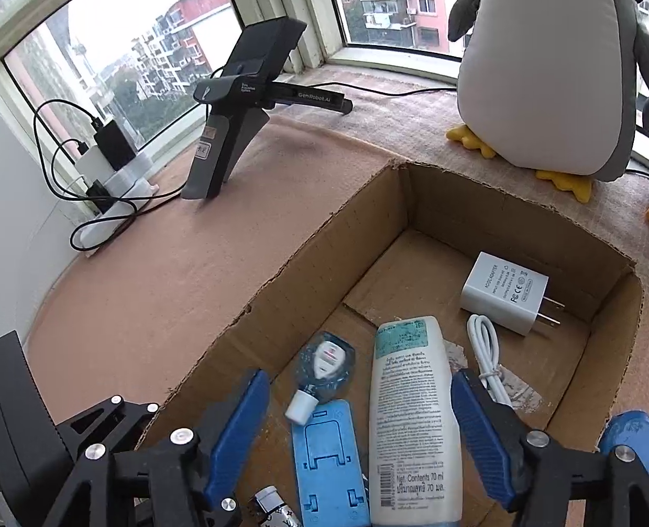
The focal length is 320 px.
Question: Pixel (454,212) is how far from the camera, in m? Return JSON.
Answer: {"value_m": 0.196}

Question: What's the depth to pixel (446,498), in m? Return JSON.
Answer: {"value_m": 0.108}

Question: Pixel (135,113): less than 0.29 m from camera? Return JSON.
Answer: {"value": false}

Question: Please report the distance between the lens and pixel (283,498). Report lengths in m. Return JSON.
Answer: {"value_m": 0.151}

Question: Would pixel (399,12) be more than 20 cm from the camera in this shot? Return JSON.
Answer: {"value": true}

